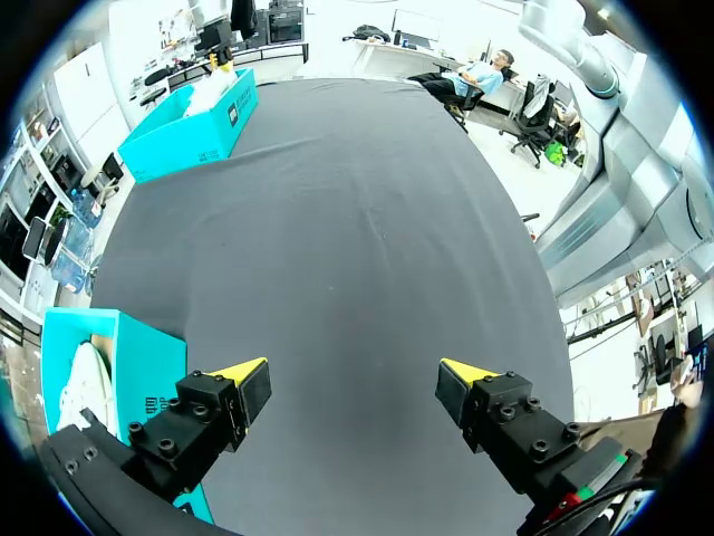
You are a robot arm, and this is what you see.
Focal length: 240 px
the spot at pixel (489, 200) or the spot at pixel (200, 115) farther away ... the spot at pixel (489, 200)
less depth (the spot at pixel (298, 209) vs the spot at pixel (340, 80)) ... the spot at pixel (298, 209)
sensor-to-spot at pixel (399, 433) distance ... 24 centimeters
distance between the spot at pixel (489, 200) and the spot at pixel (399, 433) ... 48 centimeters
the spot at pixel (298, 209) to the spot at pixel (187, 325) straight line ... 26 centimeters
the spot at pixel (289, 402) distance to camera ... 25 centimeters
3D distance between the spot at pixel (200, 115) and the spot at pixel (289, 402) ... 53 centimeters
